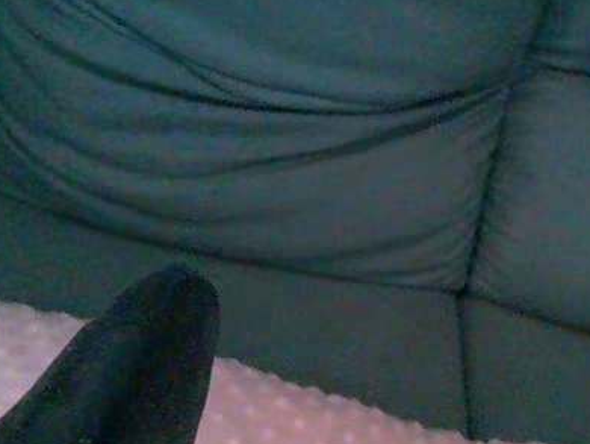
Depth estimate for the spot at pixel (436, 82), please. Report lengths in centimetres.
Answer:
~52.3 centimeters
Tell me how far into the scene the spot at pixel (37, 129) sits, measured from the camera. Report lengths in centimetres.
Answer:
~54.0 centimeters
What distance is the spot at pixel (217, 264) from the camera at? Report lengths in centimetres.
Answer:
~54.7 centimeters
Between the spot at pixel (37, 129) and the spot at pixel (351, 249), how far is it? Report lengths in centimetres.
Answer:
~28.4 centimeters
